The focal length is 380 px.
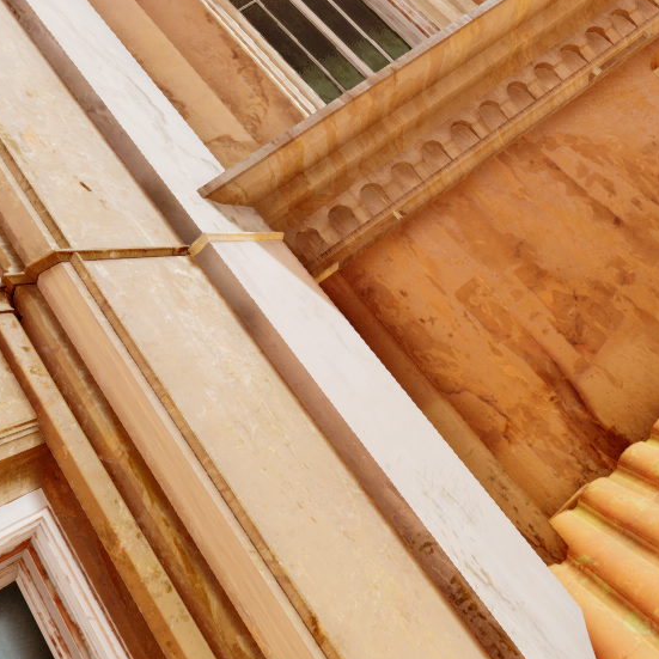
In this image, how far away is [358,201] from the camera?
2278mm

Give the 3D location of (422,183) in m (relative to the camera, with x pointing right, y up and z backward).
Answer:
(0.57, 0.90, -2.34)

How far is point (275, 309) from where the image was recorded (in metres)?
1.61

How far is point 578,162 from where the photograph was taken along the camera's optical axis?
99.4 inches

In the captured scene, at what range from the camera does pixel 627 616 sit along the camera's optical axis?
61.1 inches

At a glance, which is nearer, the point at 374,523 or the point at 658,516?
the point at 374,523

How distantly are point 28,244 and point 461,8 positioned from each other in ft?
11.0

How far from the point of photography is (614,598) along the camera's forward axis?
1626 mm

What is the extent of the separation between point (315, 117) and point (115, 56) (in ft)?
4.26

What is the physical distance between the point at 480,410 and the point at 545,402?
14.8 inches

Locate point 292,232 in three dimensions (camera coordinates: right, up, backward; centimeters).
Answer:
(-22, 57, -224)

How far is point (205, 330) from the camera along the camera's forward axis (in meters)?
1.41

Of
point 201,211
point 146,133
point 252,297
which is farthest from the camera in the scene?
point 146,133

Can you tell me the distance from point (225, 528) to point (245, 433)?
290 millimetres

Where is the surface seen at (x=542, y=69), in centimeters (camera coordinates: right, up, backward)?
(141, 173, -253)

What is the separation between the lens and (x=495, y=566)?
146 centimetres

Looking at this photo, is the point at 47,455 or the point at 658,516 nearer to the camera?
the point at 47,455

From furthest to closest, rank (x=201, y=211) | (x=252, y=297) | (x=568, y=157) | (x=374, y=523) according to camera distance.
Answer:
1. (x=568, y=157)
2. (x=201, y=211)
3. (x=252, y=297)
4. (x=374, y=523)

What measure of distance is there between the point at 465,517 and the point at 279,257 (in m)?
1.41

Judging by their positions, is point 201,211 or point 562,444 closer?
point 201,211

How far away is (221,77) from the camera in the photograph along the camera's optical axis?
258 cm

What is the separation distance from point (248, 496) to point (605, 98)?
3.35m

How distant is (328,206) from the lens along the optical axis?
7.46ft
